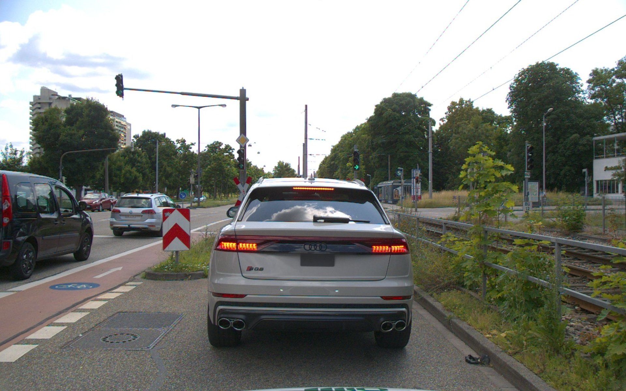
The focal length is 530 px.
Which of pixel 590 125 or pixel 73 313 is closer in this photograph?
pixel 73 313

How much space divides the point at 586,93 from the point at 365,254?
7704 cm

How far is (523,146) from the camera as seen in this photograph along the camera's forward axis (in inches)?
2837

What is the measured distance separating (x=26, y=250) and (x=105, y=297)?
2217 mm

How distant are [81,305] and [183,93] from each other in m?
16.3

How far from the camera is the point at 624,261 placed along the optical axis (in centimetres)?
411

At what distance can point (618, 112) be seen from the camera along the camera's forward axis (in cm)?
7945

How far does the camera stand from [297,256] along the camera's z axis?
450cm

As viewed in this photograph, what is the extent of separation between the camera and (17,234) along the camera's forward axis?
8660 millimetres

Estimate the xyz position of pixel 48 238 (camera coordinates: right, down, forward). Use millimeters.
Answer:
(-5076, 831, 9905)

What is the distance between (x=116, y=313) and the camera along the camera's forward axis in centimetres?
660

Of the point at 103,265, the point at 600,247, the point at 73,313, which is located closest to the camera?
the point at 600,247

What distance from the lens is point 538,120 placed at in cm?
6937

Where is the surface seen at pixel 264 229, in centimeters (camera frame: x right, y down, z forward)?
(-46, 31, 451)

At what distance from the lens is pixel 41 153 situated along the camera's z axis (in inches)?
2234

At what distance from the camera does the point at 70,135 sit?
57.0 metres

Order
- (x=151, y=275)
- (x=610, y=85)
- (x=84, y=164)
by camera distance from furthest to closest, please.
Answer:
(x=610, y=85), (x=84, y=164), (x=151, y=275)

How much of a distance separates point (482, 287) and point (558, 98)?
2694 inches

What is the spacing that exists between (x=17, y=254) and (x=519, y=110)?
71.7 meters

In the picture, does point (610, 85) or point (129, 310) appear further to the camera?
point (610, 85)

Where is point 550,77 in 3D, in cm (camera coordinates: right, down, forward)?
(3074, -1454, 6963)

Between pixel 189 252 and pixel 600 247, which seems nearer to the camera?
pixel 600 247

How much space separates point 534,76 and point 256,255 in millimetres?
76027
